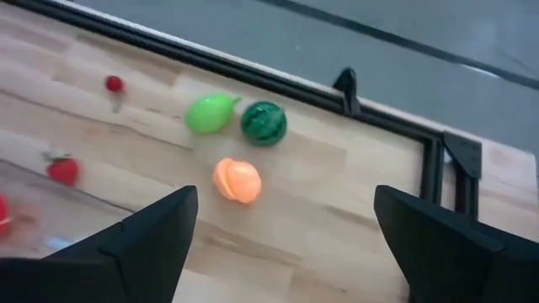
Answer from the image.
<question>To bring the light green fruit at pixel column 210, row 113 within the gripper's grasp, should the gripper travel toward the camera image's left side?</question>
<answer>yes</answer>
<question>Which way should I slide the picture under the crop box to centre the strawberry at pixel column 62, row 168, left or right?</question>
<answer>right</answer>
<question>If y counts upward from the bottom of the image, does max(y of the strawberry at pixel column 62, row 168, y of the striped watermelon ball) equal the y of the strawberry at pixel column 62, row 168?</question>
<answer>no</answer>
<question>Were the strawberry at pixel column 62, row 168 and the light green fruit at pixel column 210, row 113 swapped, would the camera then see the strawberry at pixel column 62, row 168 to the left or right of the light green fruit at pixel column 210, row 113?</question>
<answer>right</answer>
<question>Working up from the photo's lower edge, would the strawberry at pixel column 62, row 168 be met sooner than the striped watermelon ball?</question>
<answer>yes</answer>
